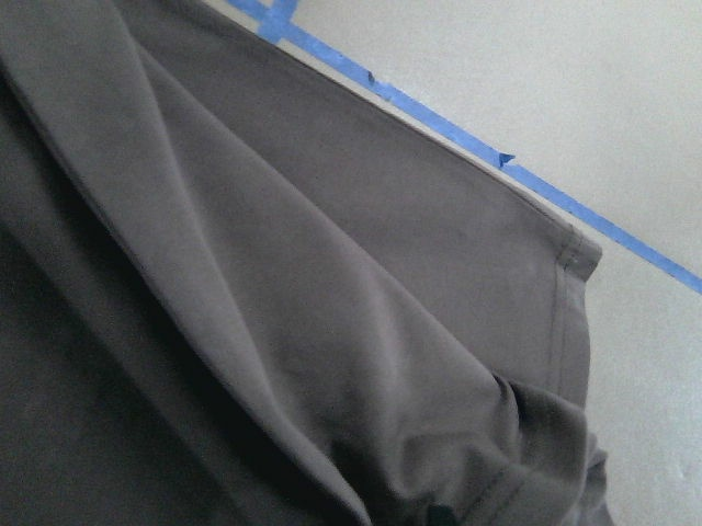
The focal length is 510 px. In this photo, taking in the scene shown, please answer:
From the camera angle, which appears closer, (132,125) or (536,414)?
(132,125)

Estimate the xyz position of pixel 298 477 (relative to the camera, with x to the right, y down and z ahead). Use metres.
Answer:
(-0.016, 0.065, 0.153)

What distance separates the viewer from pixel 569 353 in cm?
23.1

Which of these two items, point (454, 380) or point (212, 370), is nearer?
point (212, 370)

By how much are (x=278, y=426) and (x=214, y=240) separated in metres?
0.06

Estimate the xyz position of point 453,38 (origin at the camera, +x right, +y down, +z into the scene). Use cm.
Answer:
(5.4, -11.9, 27.0)

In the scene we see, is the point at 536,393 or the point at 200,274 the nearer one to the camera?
the point at 200,274

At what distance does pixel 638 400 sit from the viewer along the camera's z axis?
249 mm

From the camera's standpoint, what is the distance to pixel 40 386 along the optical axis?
13.9 cm

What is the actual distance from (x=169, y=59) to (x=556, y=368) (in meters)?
0.20

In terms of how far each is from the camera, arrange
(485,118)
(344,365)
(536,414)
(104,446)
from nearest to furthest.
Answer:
(104,446) < (344,365) < (536,414) < (485,118)

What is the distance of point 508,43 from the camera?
29.1 centimetres

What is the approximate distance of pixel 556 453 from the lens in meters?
0.19

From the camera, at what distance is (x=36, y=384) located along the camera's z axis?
5.48 inches

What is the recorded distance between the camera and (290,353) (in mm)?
169

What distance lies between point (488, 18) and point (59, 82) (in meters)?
0.23

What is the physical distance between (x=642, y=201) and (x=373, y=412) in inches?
9.04

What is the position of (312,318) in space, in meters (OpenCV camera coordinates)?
(-0.014, 0.020, 0.174)

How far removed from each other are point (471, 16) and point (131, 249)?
0.23 meters

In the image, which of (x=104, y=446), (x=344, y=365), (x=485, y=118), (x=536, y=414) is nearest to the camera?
(x=104, y=446)

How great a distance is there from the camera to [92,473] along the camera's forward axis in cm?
13.8

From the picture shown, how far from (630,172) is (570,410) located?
0.578 feet

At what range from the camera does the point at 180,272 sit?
15.4 cm
